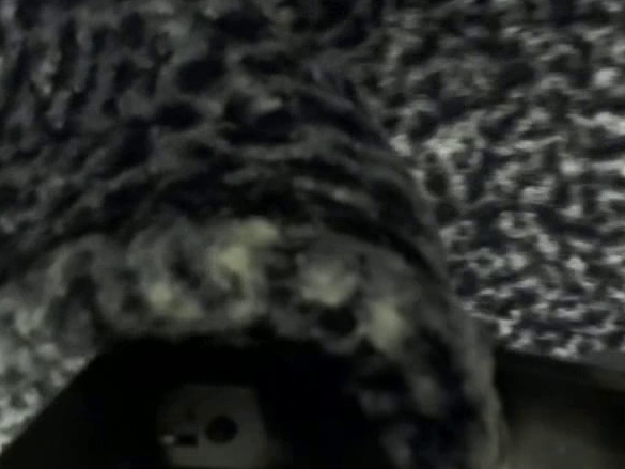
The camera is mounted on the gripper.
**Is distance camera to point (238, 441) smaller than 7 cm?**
No

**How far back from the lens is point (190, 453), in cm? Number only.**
11.8

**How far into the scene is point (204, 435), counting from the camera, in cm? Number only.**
11.8

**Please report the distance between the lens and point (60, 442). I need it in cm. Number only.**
9.9

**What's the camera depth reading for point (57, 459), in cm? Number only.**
9.6

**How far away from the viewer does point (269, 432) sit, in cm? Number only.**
10.4

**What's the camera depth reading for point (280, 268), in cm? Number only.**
10.3

